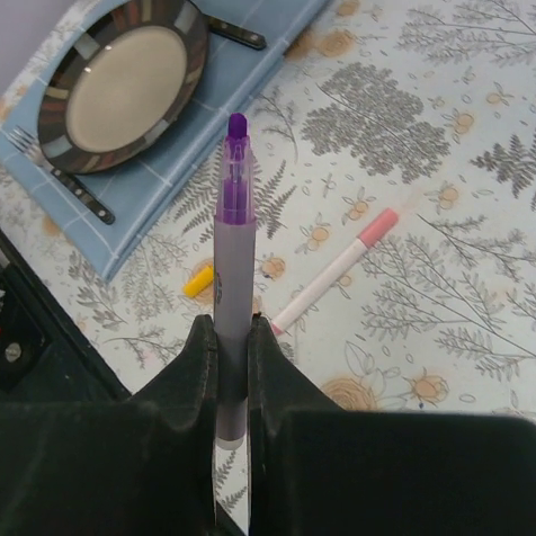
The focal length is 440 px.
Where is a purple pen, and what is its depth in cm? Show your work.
Position in the image: (235, 225)
Endpoints: (214, 281), (252, 281)
Apparent span = 252 - 214 = 38 px
Physical span ≈ 1.0 cm
Distance = focal length * physical span / apparent span = 440 * 1.0 / 38 = 11.6 cm
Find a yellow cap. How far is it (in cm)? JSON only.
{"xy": [201, 282], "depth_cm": 36.2}
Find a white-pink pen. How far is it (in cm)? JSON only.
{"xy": [381, 225], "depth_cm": 31.4}
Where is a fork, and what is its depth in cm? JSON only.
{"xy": [20, 139], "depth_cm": 53.0}
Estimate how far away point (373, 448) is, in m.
0.033
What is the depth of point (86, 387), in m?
0.392
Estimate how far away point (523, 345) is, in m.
0.261
